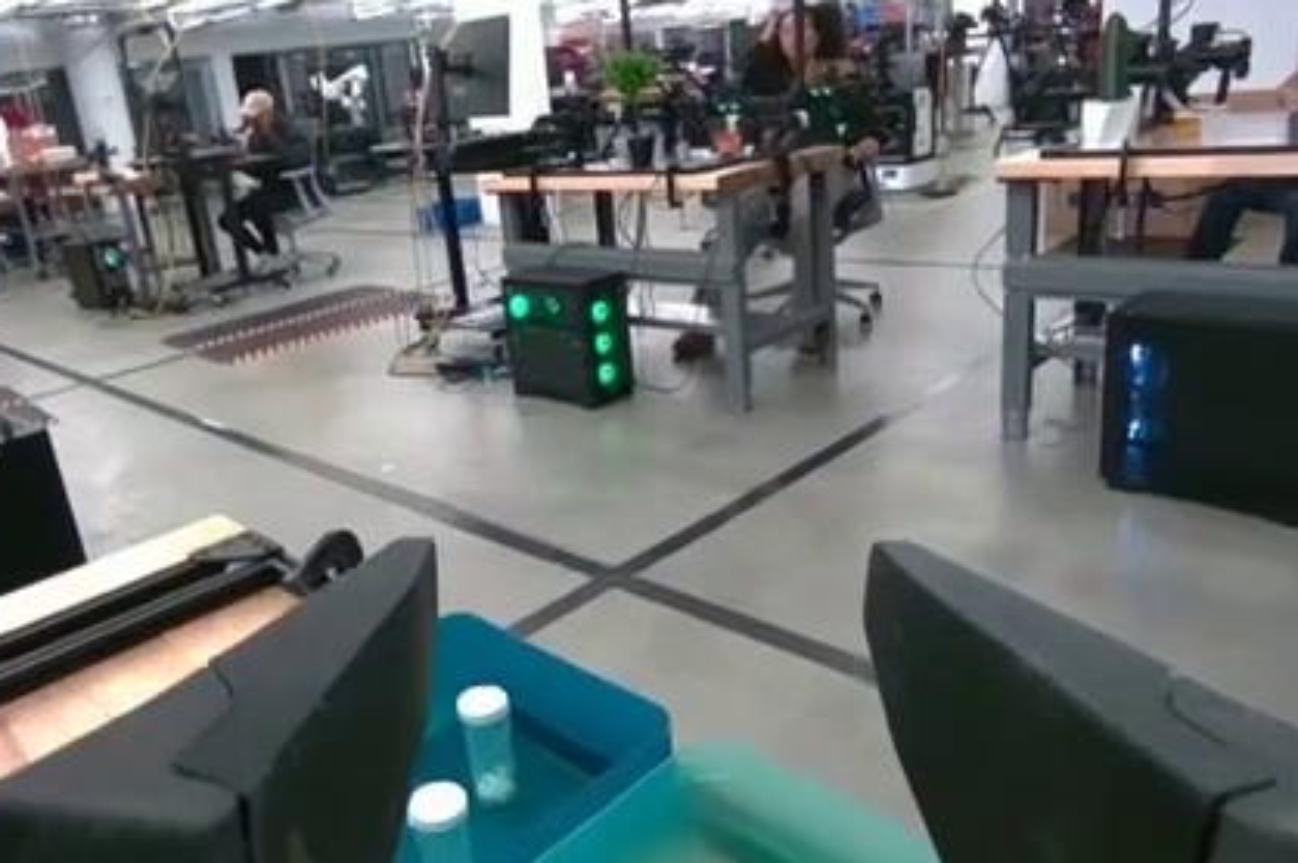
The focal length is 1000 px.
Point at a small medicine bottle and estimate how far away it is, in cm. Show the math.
Position in the image: (482, 700)
Edge pixels: (480, 686), (496, 803)
Apparent span = √((496 − 480)² + (803 − 686)²) = 118 px
Real span ≈ 6.8 cm
Distance = focal length × real span ÷ apparent span = 1000 × 6.8 ÷ 118 = 57.6 cm
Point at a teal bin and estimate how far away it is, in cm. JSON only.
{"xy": [594, 740], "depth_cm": 54.4}
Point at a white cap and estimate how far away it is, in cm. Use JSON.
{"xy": [436, 814], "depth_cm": 45.4}
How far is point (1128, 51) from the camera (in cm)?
301.5
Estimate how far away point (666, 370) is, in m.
4.550
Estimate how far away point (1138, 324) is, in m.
2.707
